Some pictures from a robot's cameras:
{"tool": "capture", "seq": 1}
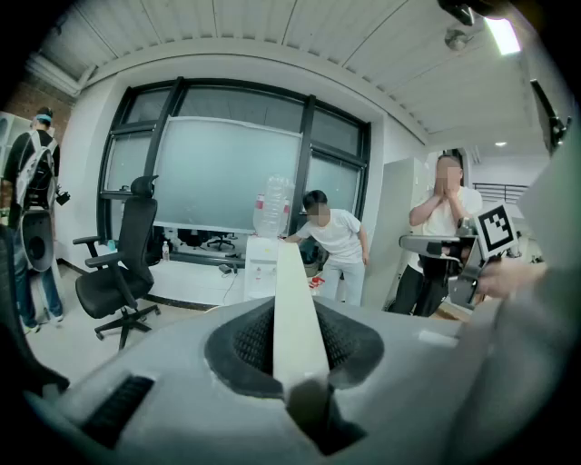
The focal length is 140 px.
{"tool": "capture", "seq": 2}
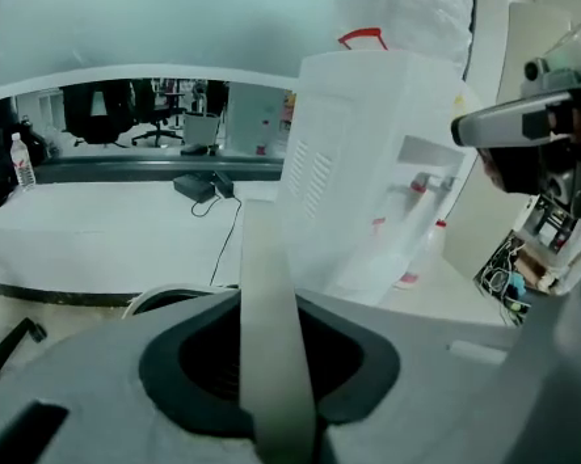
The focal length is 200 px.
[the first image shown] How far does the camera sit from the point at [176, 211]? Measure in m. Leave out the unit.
1.23

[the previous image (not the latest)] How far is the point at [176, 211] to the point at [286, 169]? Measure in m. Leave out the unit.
1.32

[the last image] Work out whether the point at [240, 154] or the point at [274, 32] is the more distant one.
point at [240, 154]

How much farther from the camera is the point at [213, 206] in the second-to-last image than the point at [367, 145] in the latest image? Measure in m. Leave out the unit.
1.10

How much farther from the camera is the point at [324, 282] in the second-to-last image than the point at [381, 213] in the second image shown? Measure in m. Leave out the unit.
0.95

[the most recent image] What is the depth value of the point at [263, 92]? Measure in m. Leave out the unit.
0.85

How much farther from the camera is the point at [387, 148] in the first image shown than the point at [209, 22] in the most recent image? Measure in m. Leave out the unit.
0.99

